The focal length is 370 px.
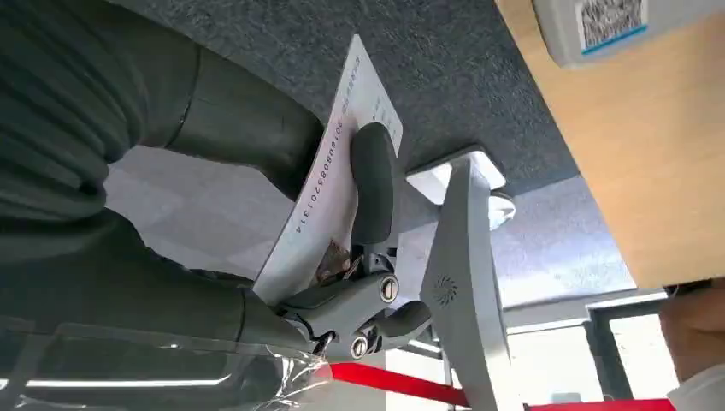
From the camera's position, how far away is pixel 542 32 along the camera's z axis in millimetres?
154

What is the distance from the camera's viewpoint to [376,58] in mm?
1048

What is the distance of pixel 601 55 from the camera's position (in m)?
0.156

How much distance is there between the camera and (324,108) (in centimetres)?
122.4

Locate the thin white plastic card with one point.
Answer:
(333, 184)

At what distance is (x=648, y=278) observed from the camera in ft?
1.492
